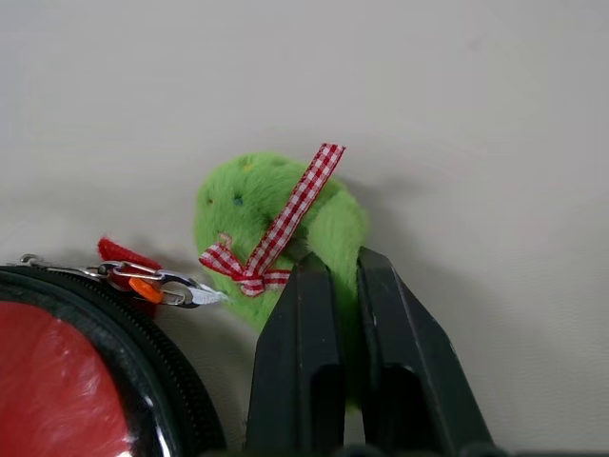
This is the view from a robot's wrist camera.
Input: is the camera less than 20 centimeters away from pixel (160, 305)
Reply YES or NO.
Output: YES
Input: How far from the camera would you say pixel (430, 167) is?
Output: 11.8 centimeters
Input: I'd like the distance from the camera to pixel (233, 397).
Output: 10.6 centimeters
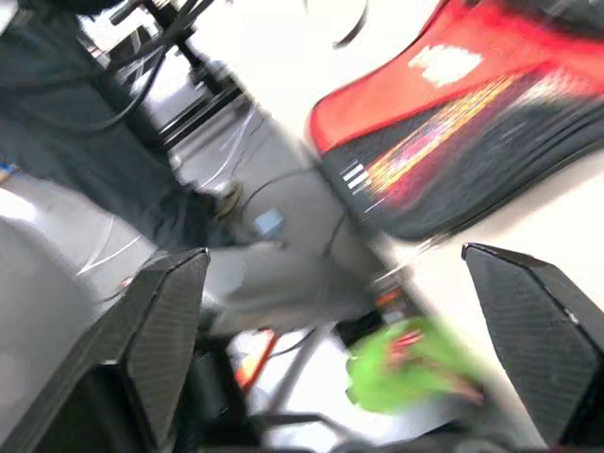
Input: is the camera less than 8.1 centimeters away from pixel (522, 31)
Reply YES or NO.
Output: NO
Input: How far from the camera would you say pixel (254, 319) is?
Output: 42.1 centimeters
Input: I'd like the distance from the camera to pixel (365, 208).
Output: 20.2 centimeters
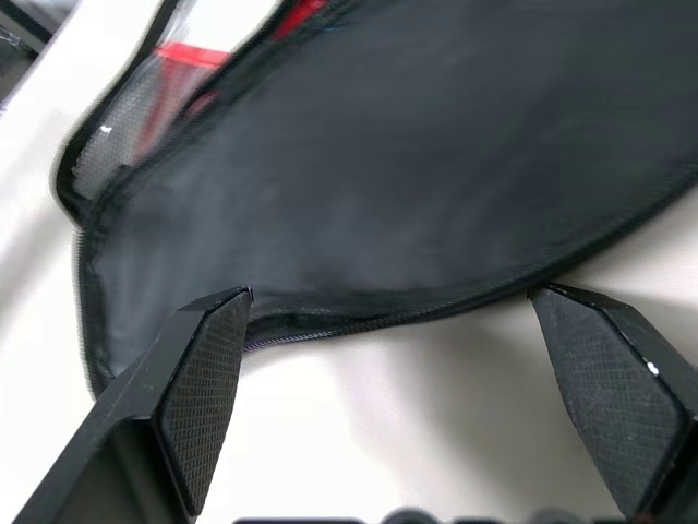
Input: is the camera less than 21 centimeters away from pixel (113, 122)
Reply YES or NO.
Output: NO
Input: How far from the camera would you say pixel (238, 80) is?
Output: 21.1 centimeters
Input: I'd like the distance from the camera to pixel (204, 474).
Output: 7.2 centimeters
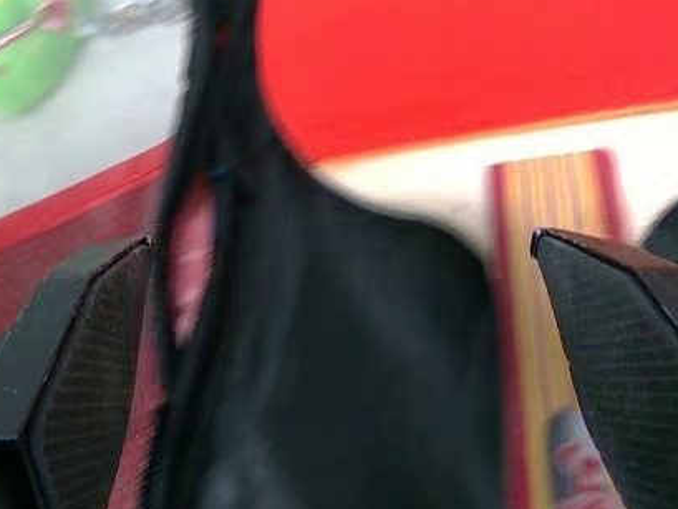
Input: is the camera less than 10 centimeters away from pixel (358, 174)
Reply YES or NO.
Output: NO
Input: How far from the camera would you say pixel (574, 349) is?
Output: 10.0 centimeters
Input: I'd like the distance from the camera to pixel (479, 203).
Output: 14.7 centimeters
